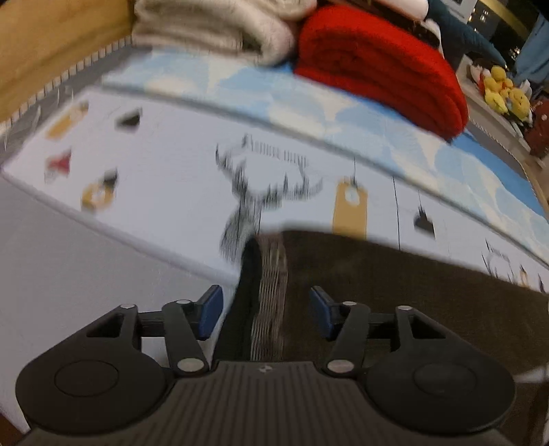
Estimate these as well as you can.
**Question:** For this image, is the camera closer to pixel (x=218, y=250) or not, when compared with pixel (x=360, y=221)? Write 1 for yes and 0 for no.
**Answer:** 1

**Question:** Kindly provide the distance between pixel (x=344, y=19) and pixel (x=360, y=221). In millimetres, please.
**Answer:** 558

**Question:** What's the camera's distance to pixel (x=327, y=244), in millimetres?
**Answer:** 346

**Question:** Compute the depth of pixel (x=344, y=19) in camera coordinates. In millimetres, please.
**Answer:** 487

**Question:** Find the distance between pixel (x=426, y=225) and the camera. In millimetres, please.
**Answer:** 446

